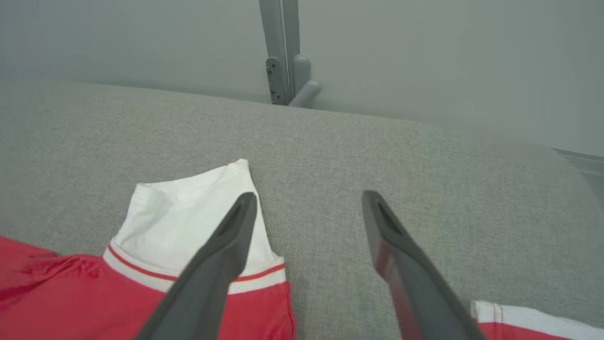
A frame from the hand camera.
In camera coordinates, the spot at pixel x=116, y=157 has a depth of 27.8cm.
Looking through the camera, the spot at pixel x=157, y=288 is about 21.0cm away.
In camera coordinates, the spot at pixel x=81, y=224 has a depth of 23.4cm.
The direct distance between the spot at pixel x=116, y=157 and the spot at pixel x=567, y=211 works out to 48.3cm.
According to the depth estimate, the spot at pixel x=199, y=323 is 6.0cm from the camera.
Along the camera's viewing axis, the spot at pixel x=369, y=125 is 33.9cm out.
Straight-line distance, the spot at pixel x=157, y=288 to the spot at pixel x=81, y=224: 10.0cm.
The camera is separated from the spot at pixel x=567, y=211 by 27.4cm.
